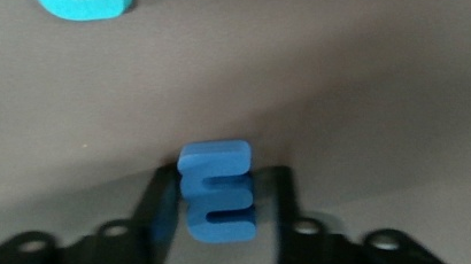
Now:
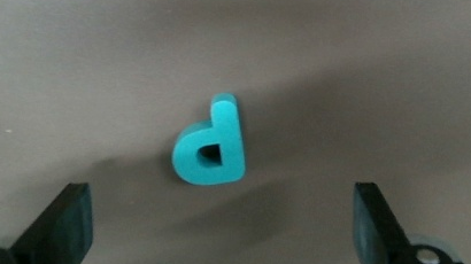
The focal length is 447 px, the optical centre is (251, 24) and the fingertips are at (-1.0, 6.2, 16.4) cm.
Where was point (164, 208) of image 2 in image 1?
[34, 52]
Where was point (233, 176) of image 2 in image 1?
[111, 10]
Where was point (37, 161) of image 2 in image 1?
out of view
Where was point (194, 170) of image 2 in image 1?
out of view
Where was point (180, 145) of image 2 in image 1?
out of view
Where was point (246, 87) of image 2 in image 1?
out of view
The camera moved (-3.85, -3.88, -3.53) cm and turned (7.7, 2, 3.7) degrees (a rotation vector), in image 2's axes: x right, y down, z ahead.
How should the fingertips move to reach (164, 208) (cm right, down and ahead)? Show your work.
In image 1: (34, 52)
Lens distortion: small
Corrected for the turn = (34, 52) rotated by (-7.7, -2, -3.7) degrees = (14, 129)
Disparity in x = 14 − 164 = -150 px
Pixels from centre = 14 − 251 = -237 px
Depth = (focal length × move right − pixels from centre × move ahead) ÷ disparity = (447 × (-3.85) − (-237) × (-3.53)) ÷ (-150) = (-1720.95 − 836.61) ÷ (-150) = -2557.56 ÷ (-150) = 17.1 cm
Right of the camera = (x − centre x) × depth ÷ focal length = (164 − 251) × 17.1 ÷ 447 = -3.3 cm
Down from the camera = (y − centre y) × depth ÷ focal length = (208 − 24) × 17.1 ÷ 447 = 7.0 cm
Offset = (right, down, depth) − fingertips = (-3.3, 7.0, 17.1) − (-1.0, 6.2, 16.4) = (-2.3, 0.8, 0.7) cm
Between the fingers? maybe
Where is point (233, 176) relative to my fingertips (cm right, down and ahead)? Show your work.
In image 1: (111, 10)
Lens distortion: small
Corrected for the turn = (111, 10) rotated by (-7.7, -2, -3.7) degrees = (94, 80)
Disparity in x = 94 − 233 = -139 px
Pixels from centre = 94 − 251 = -157 px
Depth = (focal length × move right − pixels from centre × move ahead) ÷ disparity = (447 × (-3.85) − (-157) × (-3.53)) ÷ (-139) = (-1720.95 − 554.21) ÷ (-139) = -2275.16 ÷ (-139) = 16.4 cm
Right of the camera = (x − centre x) × depth ÷ focal length = (233 − 251) × 16.4 ÷ 447 = -0.7 cm
Down from the camera = (y − centre y) × depth ÷ focal length = (176 − 24) × 16.4 ÷ 447 = 5.6 cm
Offset = (right, down, depth) − fingertips = (-0.7, 5.6, 16.4) − (-1.0, 6.2, 16.4) = (0.3, -0.6, 0.0) cm
Between the fingers? yes
